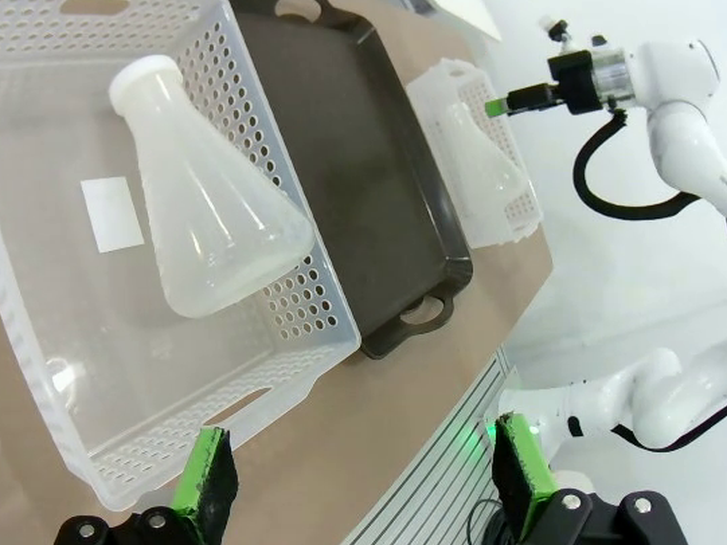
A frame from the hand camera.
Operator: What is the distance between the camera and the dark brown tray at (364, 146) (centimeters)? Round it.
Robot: around 56 centimeters
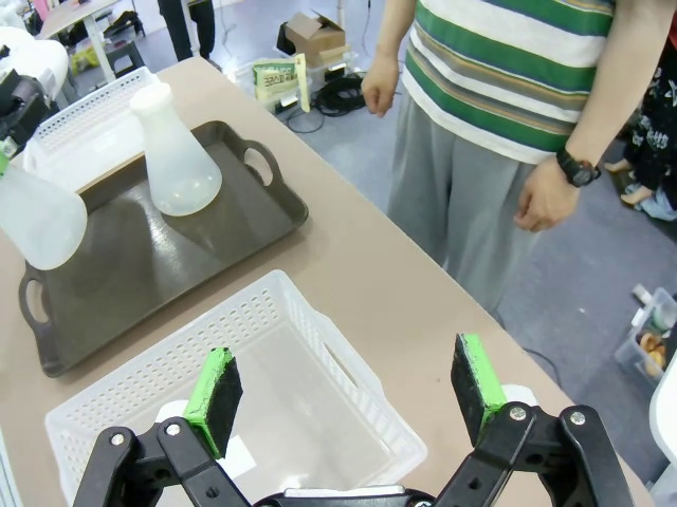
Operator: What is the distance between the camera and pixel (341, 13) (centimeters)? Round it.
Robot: around 206 centimeters
